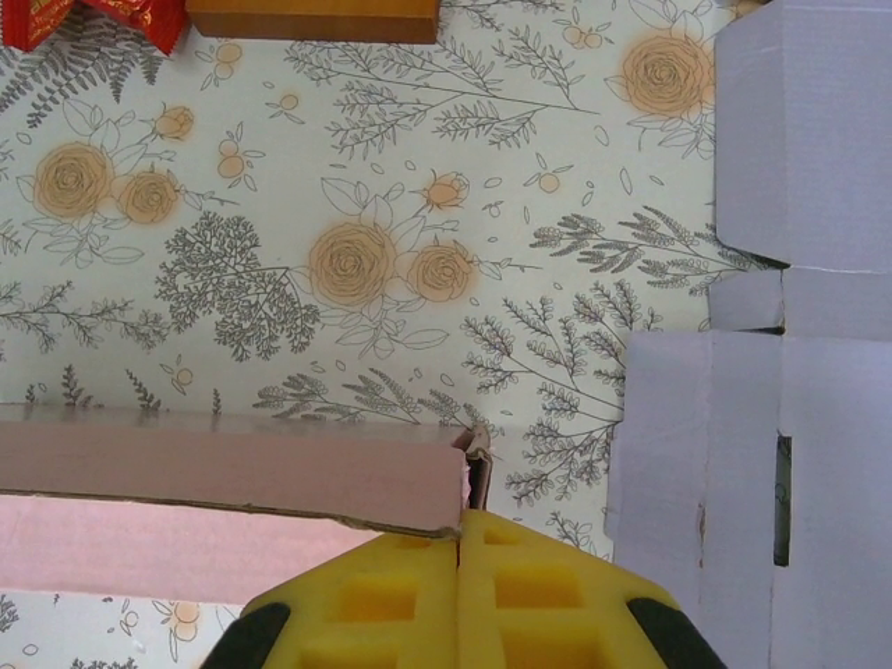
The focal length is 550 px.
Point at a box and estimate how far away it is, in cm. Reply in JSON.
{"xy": [407, 21], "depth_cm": 25.1}
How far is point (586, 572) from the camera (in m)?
0.070
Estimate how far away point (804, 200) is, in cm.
22.9
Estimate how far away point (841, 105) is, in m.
0.236
